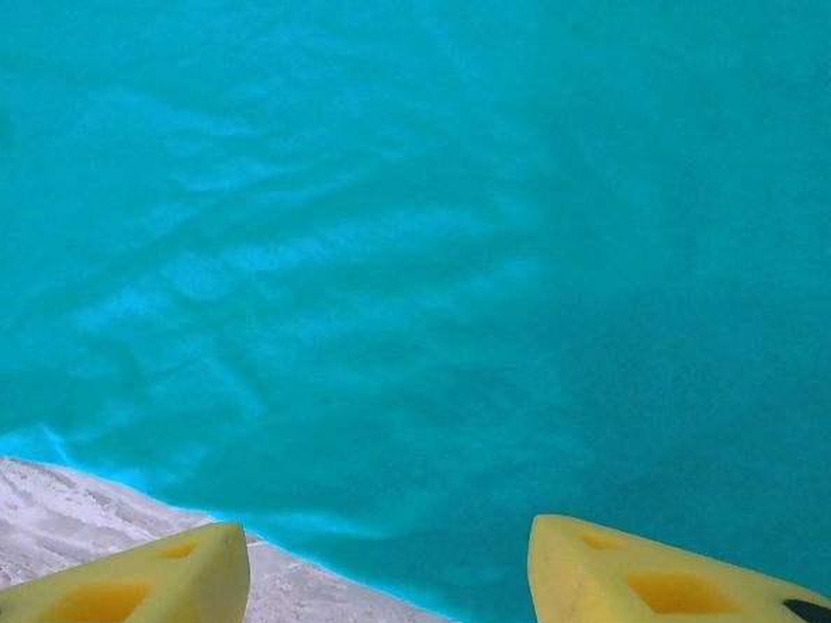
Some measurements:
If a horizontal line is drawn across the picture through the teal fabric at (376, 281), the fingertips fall below it.
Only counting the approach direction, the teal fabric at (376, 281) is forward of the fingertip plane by 0.13 m.
